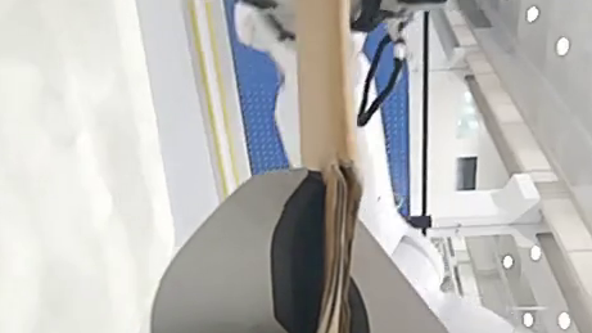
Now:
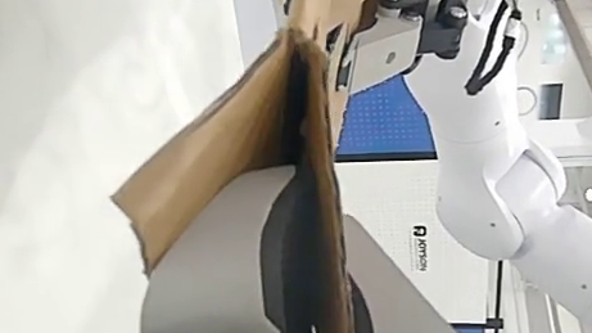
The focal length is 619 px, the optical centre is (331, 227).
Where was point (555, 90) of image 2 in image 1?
[470, 163]
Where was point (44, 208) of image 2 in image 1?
out of view
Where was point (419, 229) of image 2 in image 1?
hidden
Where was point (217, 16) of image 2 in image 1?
[135, 103]
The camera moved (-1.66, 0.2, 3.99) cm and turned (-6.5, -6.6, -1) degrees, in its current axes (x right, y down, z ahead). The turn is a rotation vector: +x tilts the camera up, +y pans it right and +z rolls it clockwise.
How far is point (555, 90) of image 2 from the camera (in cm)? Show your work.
Match in image 1: (470, 163)
Lens distortion: small
With the camera's turn undone = (470, 163) rotated by (6.5, 6.6, 1) degrees = (553, 91)
Shift in x = 553 - 555 = -2 px, too small to triangulate
Depth: about 644.6 cm
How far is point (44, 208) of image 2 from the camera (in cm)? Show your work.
Match in image 1: out of view, so can't triangulate
Depth: about 34.1 cm
